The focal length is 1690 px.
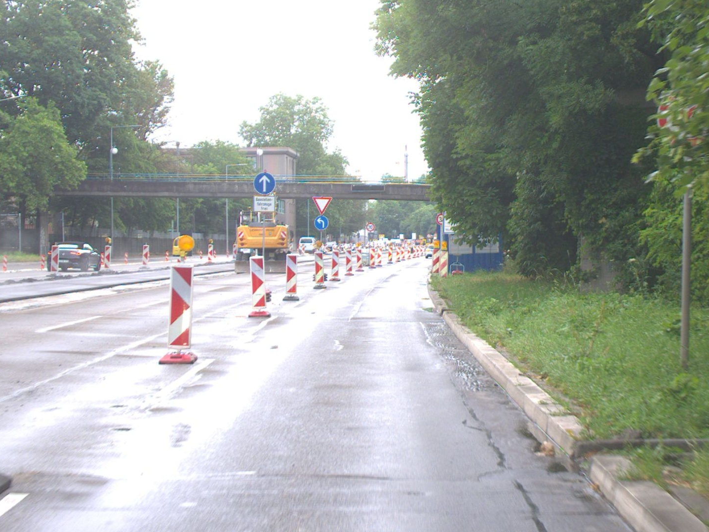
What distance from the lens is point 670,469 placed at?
10128 millimetres

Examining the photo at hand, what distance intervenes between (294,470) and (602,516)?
251 centimetres

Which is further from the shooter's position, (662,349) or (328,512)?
(662,349)

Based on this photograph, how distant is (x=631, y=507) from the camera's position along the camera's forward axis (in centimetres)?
951

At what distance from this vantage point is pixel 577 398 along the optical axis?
15.1m

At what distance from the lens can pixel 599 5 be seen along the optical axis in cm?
3084

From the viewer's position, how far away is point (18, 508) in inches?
384

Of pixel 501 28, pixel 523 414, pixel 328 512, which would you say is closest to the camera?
pixel 328 512

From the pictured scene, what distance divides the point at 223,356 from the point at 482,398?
20.0 ft

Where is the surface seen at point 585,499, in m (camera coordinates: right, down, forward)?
(1.40, 1.41, 10.25)

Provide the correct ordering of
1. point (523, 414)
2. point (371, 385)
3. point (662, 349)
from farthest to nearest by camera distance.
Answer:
point (371, 385), point (662, 349), point (523, 414)

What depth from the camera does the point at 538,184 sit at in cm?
4002

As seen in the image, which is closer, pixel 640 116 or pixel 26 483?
pixel 26 483

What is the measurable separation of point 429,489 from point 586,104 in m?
21.7

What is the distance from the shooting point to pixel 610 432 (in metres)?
12.1

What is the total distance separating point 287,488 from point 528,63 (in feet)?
86.0

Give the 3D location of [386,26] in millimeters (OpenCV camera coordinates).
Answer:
(729, -5335, 37941)

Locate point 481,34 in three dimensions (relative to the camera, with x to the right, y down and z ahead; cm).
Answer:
(246, -447, 3287)

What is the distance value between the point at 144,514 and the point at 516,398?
7.66 metres

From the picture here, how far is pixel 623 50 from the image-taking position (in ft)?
109

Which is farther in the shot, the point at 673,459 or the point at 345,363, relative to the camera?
the point at 345,363

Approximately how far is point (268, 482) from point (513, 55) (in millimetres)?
23023

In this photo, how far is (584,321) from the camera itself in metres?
21.9
